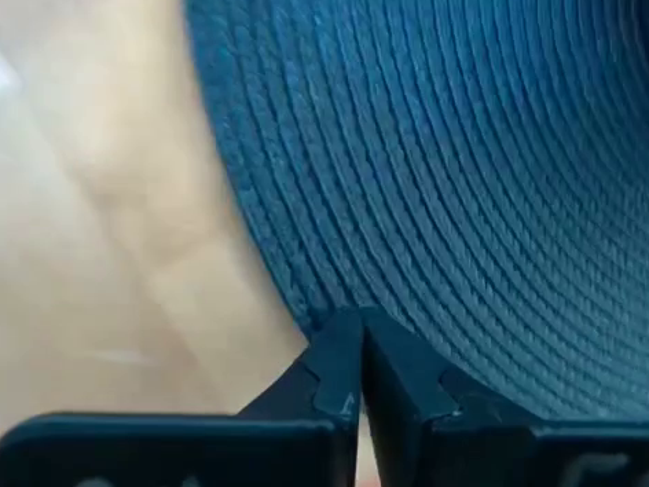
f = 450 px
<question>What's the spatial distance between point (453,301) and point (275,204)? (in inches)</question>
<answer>~2.2 in</answer>
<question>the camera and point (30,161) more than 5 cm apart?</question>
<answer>yes</answer>
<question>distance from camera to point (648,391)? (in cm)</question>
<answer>~14.4 cm</answer>
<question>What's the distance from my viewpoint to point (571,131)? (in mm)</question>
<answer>~139 mm</answer>
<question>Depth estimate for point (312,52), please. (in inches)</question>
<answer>~4.3 in</answer>
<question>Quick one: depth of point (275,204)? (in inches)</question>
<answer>~4.2 in</answer>
